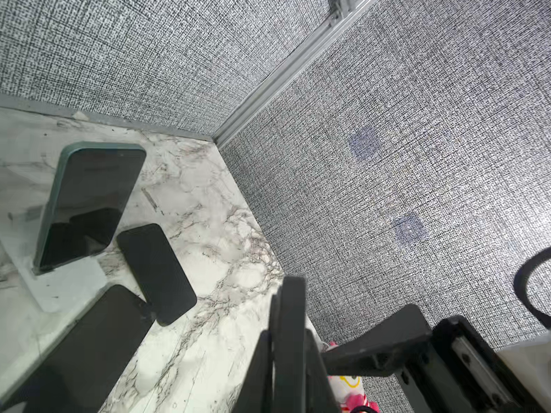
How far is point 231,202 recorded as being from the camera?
0.619m

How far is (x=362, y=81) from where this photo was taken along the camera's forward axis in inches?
22.87

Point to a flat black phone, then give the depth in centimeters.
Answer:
(155, 272), 35.8 centimeters

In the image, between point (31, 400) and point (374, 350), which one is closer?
point (374, 350)

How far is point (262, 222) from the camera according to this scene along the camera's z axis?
2.447ft

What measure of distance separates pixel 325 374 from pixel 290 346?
0.058 feet

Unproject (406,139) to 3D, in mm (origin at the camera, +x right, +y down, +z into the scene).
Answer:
(319, -151, 558)

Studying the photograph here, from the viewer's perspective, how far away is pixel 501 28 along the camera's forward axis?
0.468 meters

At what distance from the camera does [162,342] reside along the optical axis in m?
0.323

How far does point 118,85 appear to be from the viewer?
435mm

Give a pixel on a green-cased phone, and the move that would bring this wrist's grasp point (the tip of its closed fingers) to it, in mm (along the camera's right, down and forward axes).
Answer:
(91, 200), offset (-177, -59, 132)

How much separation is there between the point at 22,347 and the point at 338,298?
64.0 centimetres

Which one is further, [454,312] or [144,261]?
[454,312]

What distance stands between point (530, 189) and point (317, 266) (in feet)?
1.666

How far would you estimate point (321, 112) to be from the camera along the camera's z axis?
0.632 m

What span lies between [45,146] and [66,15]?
0.165 metres

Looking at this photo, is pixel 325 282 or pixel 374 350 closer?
pixel 374 350

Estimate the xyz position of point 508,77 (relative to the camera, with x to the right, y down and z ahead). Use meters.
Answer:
(0.481, -0.250, 0.471)

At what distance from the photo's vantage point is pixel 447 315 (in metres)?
0.568
